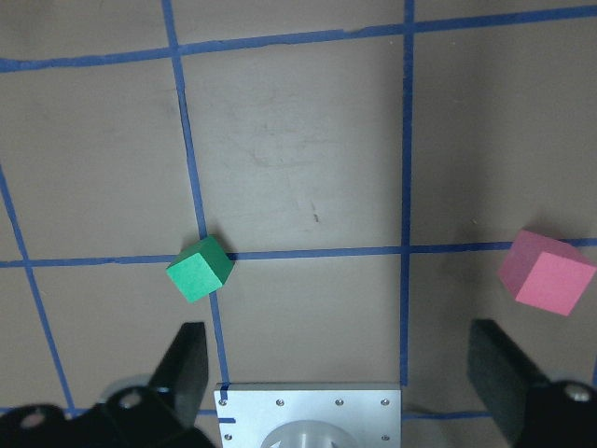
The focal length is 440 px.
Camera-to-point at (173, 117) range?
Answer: about 48.1 centimetres
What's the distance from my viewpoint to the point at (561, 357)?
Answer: about 54.4 centimetres
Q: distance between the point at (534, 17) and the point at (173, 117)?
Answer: about 38.0 centimetres
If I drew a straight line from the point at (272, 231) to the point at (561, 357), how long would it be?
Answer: about 39.3 centimetres
